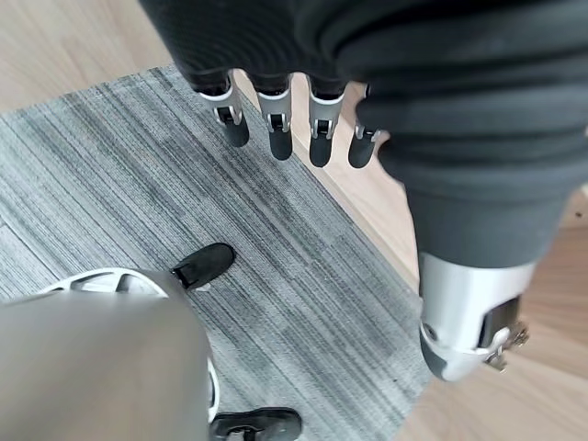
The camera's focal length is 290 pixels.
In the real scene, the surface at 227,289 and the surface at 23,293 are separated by 13.8 inches, point to point.
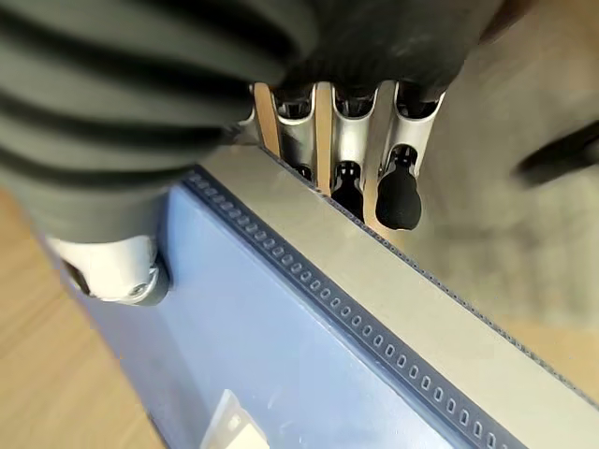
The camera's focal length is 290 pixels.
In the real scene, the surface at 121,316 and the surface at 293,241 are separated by 5.1 inches, point to point.
